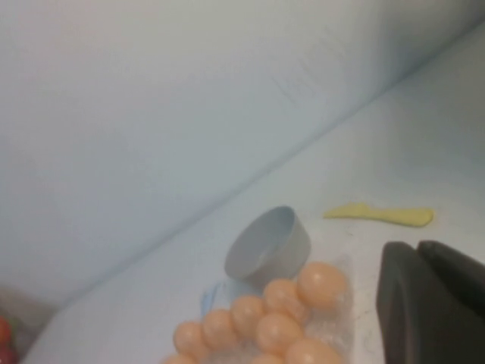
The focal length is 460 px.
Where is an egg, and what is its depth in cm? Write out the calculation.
Pixel: (322, 286)
Opposite edges: (298, 274), (342, 296)
Span in the image = sqrt((342 - 298)^2 + (296 - 274)^2) = 49 px
Physical span: about 4.6 cm
Distance from the camera = focal length * physical span / span in the image = 460 * 4.6 / 49 = 43.2 cm
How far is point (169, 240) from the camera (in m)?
1.029
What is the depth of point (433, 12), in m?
0.708
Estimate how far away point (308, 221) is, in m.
0.632
